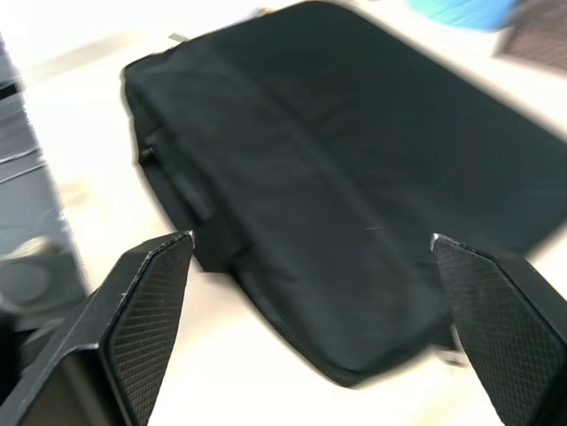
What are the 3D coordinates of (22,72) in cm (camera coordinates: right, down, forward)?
(-33.4, -17.7, 43.8)

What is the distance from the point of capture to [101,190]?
1.048ft

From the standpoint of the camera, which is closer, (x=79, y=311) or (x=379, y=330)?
(x=79, y=311)

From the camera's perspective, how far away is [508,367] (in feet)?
0.23

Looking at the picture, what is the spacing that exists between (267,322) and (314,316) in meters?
0.04

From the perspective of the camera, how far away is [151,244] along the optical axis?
8.4 cm

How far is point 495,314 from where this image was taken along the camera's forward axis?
0.243ft

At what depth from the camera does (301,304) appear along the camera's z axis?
211 millimetres

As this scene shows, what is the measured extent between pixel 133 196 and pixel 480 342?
0.976 ft

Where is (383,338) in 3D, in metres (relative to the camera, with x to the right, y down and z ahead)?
(0.057, 0.073, 0.201)

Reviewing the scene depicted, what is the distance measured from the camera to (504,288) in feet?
0.23

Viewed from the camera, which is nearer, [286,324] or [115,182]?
[286,324]

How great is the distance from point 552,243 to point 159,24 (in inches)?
19.10

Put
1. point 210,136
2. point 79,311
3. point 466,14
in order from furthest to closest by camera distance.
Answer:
point 466,14
point 210,136
point 79,311

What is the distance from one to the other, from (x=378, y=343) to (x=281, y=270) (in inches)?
2.80

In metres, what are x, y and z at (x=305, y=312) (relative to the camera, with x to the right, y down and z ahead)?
(0.012, 0.061, 0.209)

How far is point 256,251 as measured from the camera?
22.8 centimetres

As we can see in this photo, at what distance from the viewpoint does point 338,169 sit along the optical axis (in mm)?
257

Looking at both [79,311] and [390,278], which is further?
[390,278]

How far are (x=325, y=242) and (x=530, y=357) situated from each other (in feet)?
0.54

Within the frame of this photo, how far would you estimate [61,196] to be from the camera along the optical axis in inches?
12.66

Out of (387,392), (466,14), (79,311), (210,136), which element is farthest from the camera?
(466,14)
